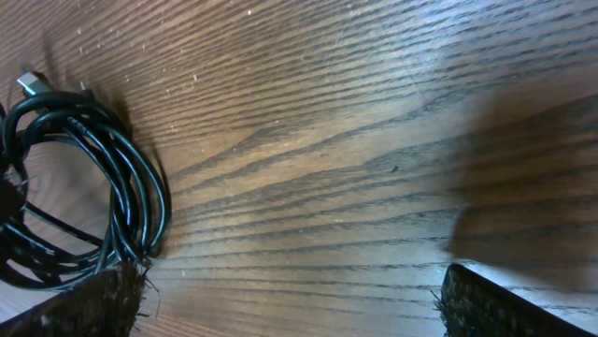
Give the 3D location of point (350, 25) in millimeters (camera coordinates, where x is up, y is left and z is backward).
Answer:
(48, -19, -102)

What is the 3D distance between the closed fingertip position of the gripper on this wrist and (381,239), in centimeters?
4.2

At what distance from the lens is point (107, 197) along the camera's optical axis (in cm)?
21.8

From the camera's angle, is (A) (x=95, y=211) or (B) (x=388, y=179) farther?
(A) (x=95, y=211)

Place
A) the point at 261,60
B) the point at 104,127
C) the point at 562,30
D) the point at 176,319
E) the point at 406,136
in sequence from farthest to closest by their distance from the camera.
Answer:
the point at 176,319
the point at 104,127
the point at 261,60
the point at 406,136
the point at 562,30

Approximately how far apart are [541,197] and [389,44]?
6.5 cm

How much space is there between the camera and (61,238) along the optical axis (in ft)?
0.931

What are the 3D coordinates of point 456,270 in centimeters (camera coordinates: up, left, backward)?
(-3.0, -4.7, -8.8)

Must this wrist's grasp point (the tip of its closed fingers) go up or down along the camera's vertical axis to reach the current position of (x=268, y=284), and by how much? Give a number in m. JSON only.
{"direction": "down", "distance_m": 0.026}

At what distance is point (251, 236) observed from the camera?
154mm

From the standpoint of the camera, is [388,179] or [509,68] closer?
[509,68]

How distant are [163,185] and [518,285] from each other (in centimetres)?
17.4

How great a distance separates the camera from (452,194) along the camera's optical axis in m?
0.101

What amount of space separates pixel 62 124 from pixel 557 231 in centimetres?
22.8

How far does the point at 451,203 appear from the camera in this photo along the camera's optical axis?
102 mm

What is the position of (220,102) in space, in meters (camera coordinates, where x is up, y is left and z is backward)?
(0.030, 0.035, -0.140)

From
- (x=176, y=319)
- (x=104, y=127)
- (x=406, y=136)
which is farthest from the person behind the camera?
(x=176, y=319)

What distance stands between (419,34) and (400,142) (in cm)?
3.5

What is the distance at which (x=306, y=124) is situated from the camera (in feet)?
0.398

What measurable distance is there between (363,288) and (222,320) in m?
0.105

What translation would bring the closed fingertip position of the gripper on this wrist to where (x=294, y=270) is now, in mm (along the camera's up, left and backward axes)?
(-15, 1, -51)

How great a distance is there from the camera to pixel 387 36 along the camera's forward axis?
0.098 meters

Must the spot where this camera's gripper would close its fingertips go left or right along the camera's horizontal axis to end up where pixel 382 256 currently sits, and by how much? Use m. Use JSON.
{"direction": "right", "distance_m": 0.035}

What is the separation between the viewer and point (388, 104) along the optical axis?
10.4 cm

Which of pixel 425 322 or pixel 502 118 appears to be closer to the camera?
pixel 502 118

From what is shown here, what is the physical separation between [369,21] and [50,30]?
0.212 metres

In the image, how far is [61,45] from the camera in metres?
0.195
